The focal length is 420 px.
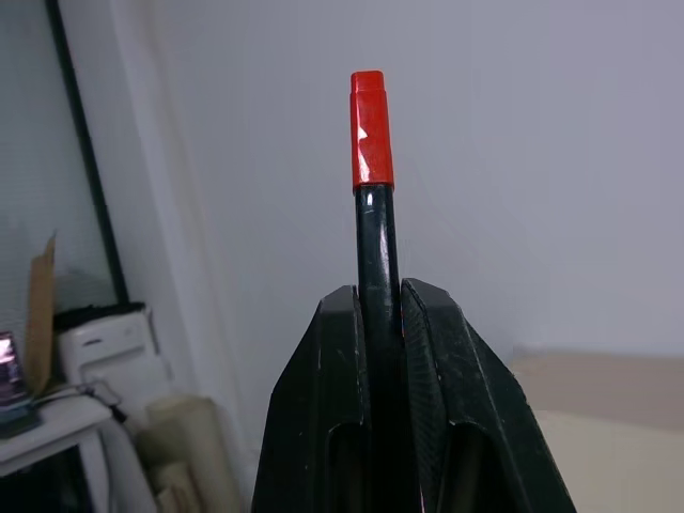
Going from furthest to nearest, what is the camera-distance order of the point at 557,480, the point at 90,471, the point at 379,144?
the point at 90,471 > the point at 379,144 > the point at 557,480

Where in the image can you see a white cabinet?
(118, 342)

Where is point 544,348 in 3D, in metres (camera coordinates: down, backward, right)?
(0.141, -0.658, 0.318)

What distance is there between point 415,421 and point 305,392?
1.8cm

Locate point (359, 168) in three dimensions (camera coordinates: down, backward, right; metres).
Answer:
(-0.023, -0.108, 0.005)

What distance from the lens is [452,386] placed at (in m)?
0.062

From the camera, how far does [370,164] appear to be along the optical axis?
10.7cm

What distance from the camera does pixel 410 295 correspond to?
0.090 meters

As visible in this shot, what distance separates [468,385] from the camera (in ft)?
0.207

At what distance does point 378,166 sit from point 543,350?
654mm

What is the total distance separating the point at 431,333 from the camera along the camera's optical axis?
0.237 ft

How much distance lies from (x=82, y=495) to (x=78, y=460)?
118 millimetres

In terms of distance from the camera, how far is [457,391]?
2.43 inches

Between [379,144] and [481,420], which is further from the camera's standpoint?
[379,144]

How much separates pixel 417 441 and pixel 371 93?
0.292ft

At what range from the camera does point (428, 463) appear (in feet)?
0.203

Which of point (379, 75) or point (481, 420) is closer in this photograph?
point (481, 420)

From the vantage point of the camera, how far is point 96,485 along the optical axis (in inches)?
36.10
